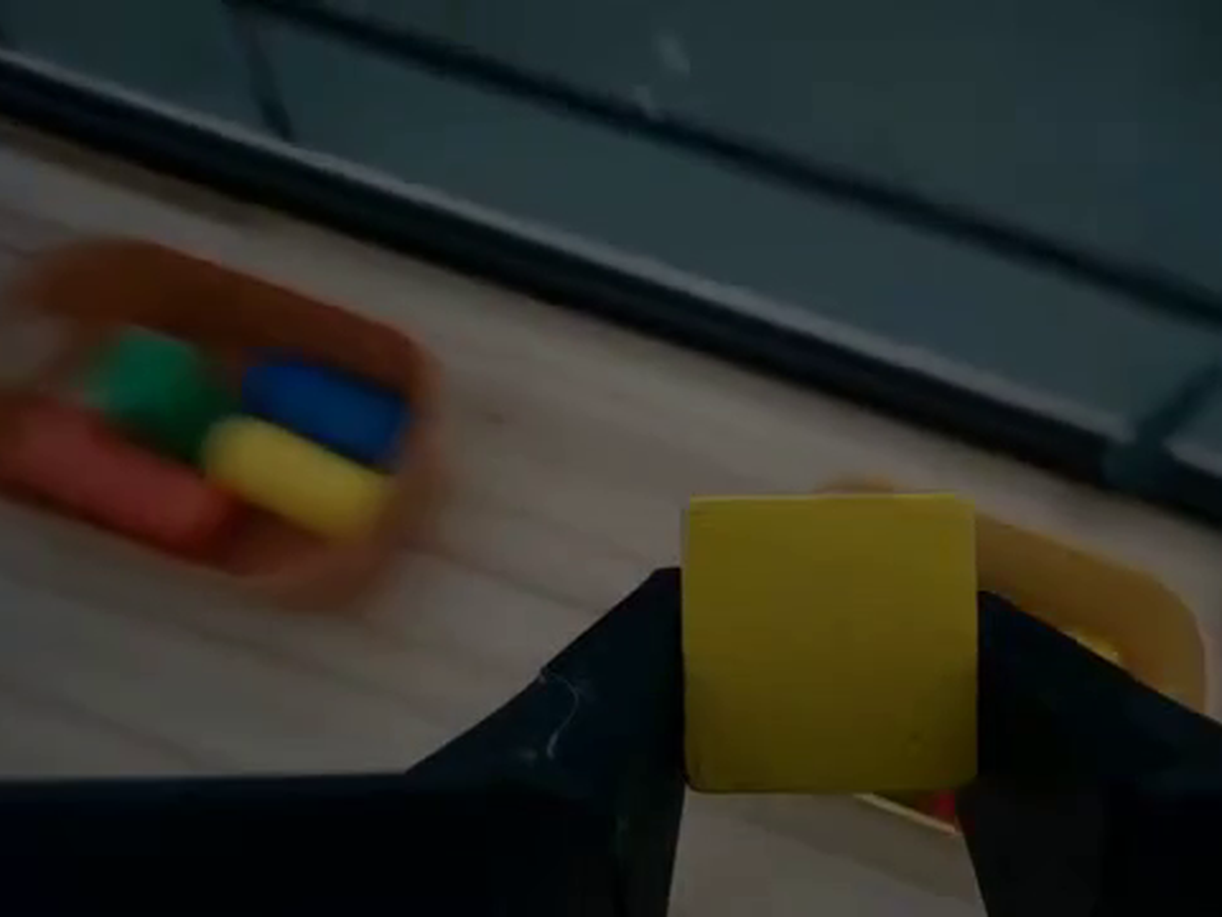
> Is the yellow block @ (828, 632) too wide for gripper fingers that max out at 0.05 meters? Reply YES or NO.
NO
> depth check: moving the yellow block @ (828, 632) to the orange bin @ (105, 284), does it go closer to the camera or farther from it?
farther
> Would a person carrying the yellow block @ (828, 632) over to the orange bin @ (105, 284) have to move it toward the right or the left side of the photo?
left
> To bring the yellow block @ (828, 632) over to the orange bin @ (105, 284), does the robot need to move it down or up in the image?
up
